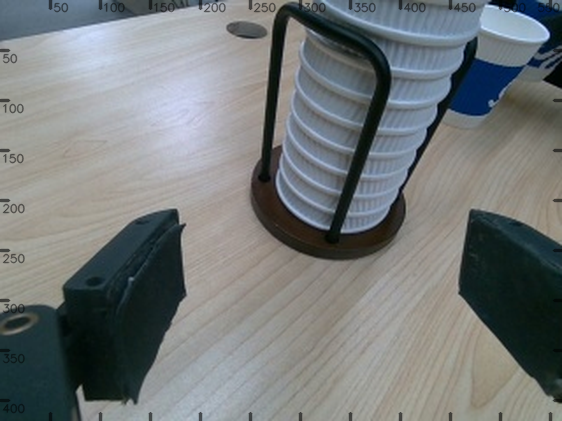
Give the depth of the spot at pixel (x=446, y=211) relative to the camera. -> The spot at pixel (x=446, y=211) sits 0.280 metres from the camera.
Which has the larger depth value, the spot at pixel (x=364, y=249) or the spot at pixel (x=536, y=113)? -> Ranking the spot at pixel (x=364, y=249) and the spot at pixel (x=536, y=113) by depth, the farther comes out as the spot at pixel (x=536, y=113).
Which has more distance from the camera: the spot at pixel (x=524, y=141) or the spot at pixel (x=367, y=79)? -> Checking the spot at pixel (x=367, y=79) against the spot at pixel (x=524, y=141), the farther from the camera turns out to be the spot at pixel (x=524, y=141).
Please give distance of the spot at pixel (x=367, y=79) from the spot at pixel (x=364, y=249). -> The estimated distance from the spot at pixel (x=364, y=249) to the spot at pixel (x=367, y=79) is 0.106 metres.
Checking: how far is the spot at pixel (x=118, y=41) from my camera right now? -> From where the picture was taken, the spot at pixel (x=118, y=41) is about 0.383 metres away.
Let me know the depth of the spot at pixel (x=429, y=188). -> The camera depth at the spot at pixel (x=429, y=188) is 0.294 metres.
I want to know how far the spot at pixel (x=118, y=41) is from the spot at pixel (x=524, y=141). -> The distance of the spot at pixel (x=118, y=41) from the spot at pixel (x=524, y=141) is about 0.416 metres.
